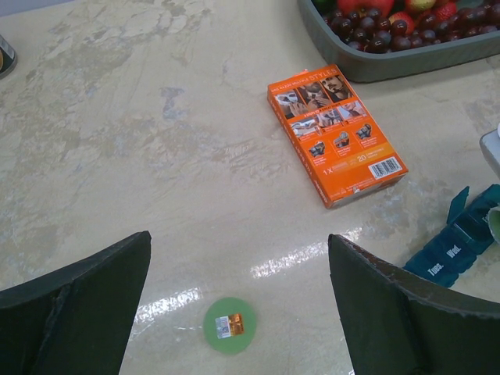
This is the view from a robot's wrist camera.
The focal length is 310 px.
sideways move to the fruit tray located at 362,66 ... 145 mm to the right
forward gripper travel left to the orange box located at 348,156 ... 178 mm
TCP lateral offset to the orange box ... 115 mm to the right
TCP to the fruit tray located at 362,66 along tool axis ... 286 mm
